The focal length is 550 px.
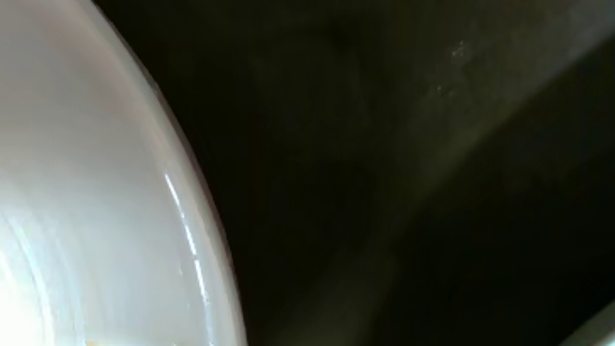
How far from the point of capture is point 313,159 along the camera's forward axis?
3.68 inches

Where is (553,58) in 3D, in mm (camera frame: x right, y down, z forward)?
(35, -16, 83)

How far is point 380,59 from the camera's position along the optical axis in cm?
8.8

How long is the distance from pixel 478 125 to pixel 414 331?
1.46 inches

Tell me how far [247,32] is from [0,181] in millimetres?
52

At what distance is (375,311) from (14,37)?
0.08 metres

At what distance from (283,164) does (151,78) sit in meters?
0.03

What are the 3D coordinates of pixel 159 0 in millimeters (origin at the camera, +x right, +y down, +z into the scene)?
(-25, -29, 91)

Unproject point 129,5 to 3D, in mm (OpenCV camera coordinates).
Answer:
(-31, -29, 92)

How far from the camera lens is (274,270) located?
10.0cm

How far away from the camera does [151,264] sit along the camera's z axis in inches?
3.74

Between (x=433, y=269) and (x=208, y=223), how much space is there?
39mm

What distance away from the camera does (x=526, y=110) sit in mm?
86

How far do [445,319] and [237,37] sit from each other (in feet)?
0.19

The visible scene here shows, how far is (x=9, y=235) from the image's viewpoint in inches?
3.80

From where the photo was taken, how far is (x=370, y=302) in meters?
0.10

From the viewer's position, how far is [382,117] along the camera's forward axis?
0.294 ft

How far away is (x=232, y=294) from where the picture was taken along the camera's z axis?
9.6 cm
